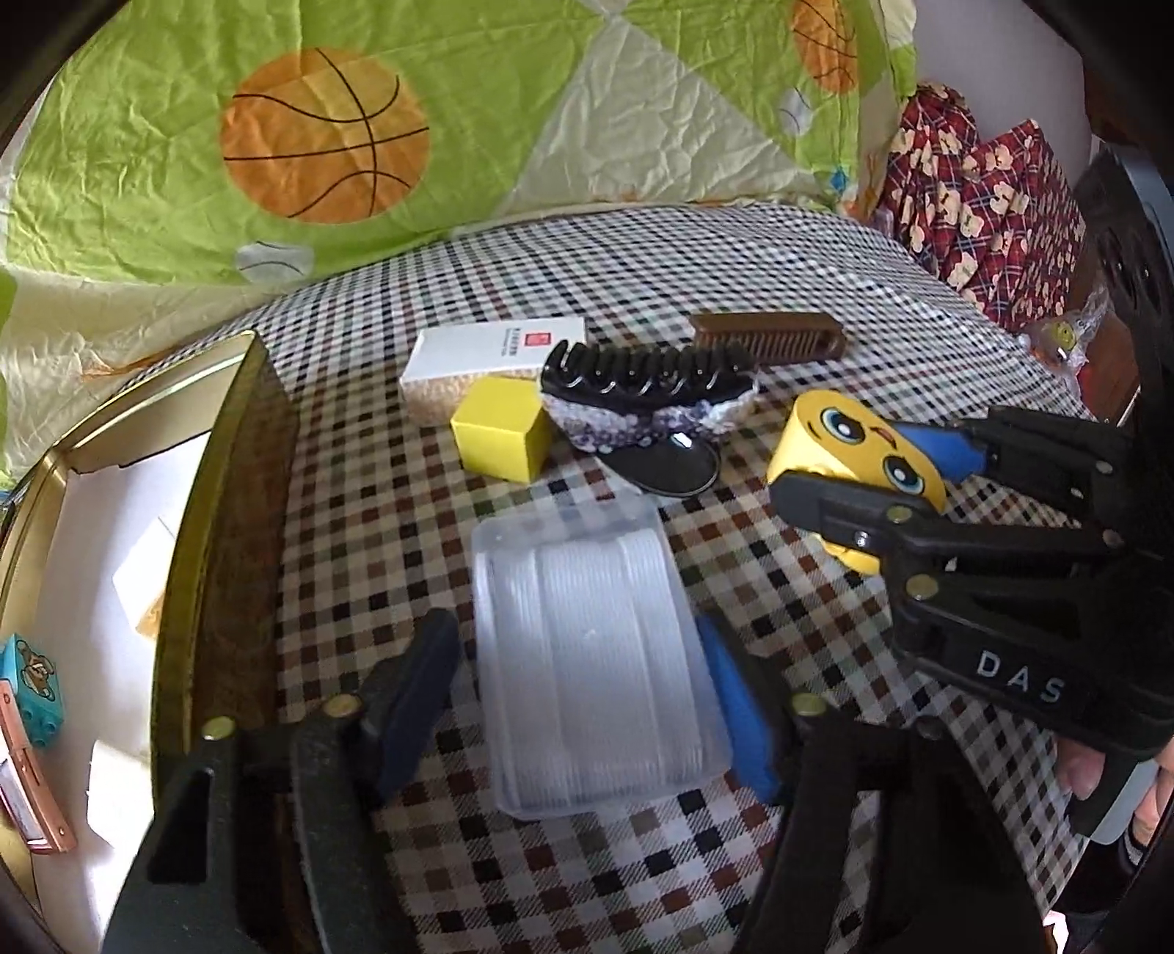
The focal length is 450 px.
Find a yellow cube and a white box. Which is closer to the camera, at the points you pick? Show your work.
Yellow cube: pixel (503, 430), depth: about 14.2 cm
White box: pixel (499, 348), depth: about 17.1 cm
Depths: 14.2 < 17.1
Closer to the camera: yellow cube
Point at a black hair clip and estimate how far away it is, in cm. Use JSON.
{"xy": [650, 392], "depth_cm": 13.2}
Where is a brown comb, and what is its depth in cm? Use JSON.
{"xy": [767, 338], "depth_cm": 19.1}
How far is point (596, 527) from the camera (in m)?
0.125
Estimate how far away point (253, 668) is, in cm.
10.1
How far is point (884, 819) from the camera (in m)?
0.050
